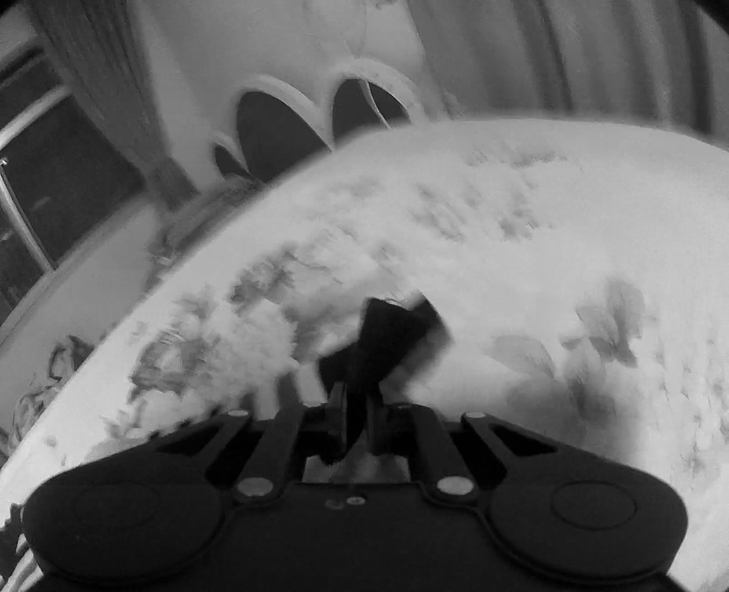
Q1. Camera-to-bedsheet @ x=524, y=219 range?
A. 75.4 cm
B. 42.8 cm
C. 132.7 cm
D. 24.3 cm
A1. D

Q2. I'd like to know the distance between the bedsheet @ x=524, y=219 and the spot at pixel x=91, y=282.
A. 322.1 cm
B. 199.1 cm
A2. B

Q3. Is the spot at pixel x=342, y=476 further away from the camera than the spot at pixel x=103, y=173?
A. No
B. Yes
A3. A

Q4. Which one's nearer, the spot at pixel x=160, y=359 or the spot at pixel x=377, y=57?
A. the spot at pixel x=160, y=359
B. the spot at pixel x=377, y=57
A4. A

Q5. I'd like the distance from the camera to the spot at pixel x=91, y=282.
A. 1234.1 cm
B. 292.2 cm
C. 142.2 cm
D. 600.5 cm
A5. C

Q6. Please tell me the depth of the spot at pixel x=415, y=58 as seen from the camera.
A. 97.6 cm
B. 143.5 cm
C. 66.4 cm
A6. C

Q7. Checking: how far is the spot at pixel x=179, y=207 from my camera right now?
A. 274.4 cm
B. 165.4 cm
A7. B

